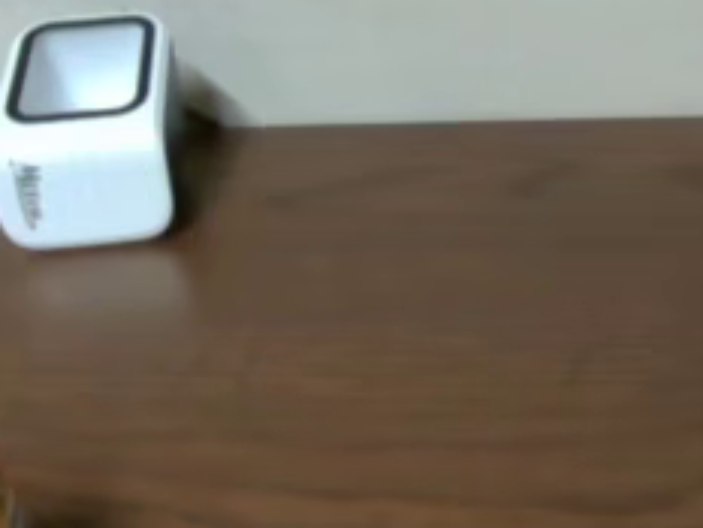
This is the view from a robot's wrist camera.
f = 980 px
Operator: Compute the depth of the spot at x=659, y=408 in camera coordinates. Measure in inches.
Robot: 14.4 inches
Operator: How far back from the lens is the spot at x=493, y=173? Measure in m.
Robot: 0.548 metres
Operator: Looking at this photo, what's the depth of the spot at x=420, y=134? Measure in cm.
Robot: 60.3 centimetres
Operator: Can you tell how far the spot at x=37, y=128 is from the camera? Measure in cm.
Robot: 48.3 centimetres
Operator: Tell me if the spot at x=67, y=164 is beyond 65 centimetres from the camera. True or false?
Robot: false
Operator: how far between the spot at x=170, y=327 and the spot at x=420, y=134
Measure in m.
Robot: 0.226 metres
